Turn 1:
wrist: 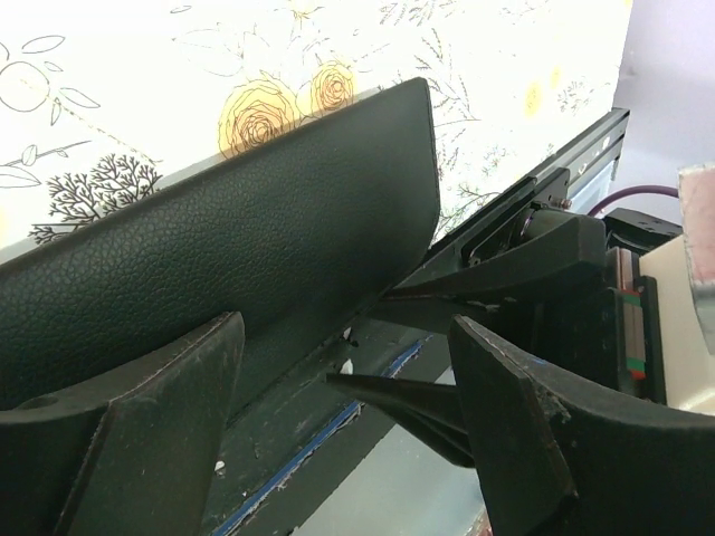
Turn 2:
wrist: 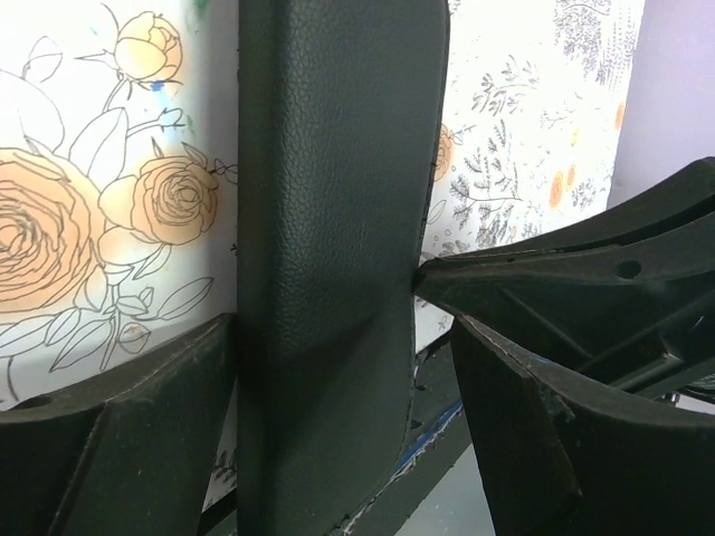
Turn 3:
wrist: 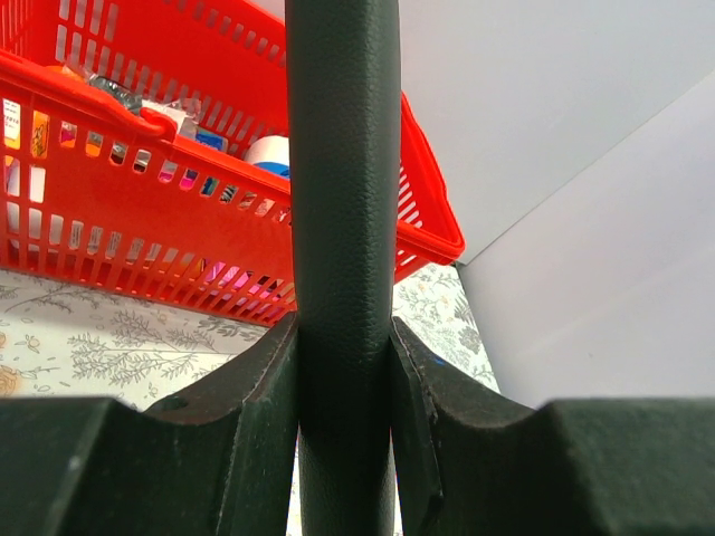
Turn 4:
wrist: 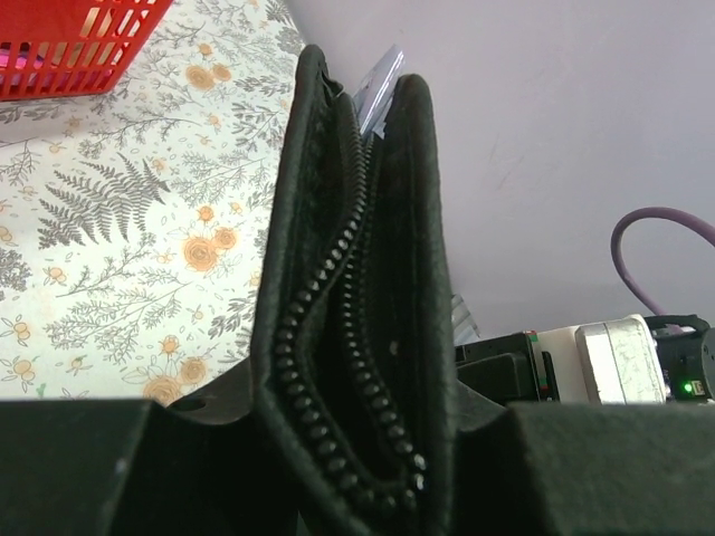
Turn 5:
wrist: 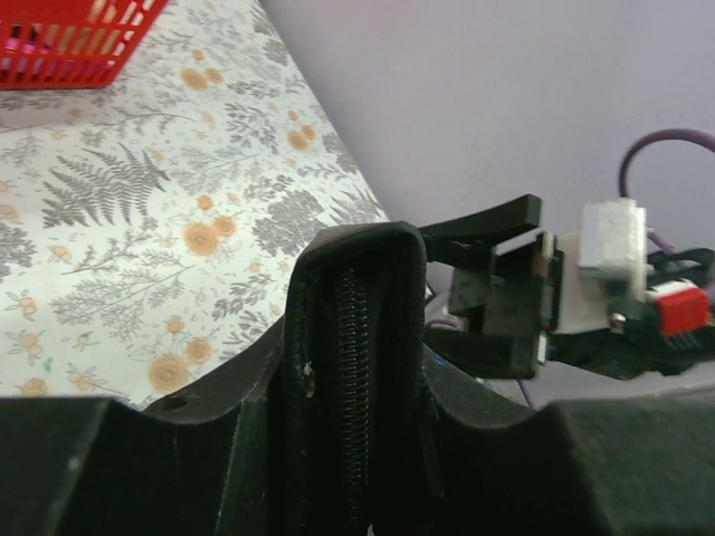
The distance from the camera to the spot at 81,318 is 42.2 centimeters.
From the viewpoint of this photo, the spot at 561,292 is 24.6 centimeters away.
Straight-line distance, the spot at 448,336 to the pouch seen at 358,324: 18.7 centimeters.
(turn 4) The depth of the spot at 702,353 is 22.3 centimeters.
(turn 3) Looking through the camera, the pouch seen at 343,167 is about 11.1 centimeters away.
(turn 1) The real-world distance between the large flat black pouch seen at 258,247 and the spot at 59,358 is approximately 6.7 centimeters.
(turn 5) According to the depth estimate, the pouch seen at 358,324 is 9.5 centimeters from the camera.
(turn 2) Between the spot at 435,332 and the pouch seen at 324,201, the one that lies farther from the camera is the spot at 435,332.
